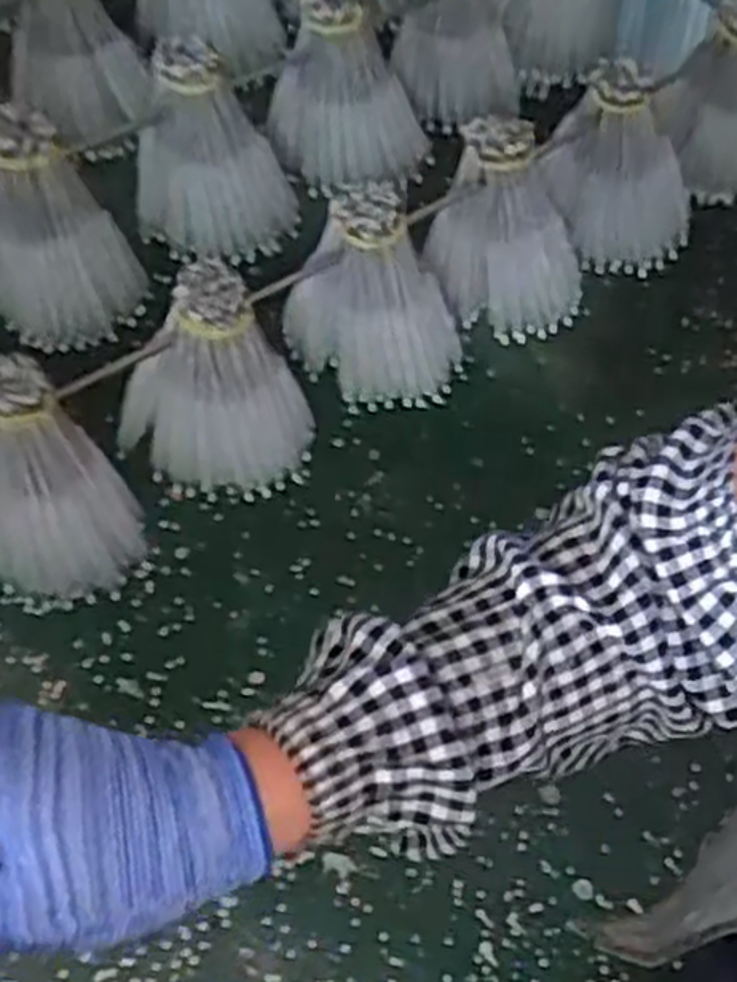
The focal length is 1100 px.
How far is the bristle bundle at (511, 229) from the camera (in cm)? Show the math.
Endpoints: (469, 122), (543, 338)
Actual size ≈ 12.9 cm
Size in the image = sqrt((543 - 469)^2 + (338 - 122)^2) = 228 px
Distance = focal length * actual size / size in the image = 1100 * 12.9 / 228 = 62.2 cm
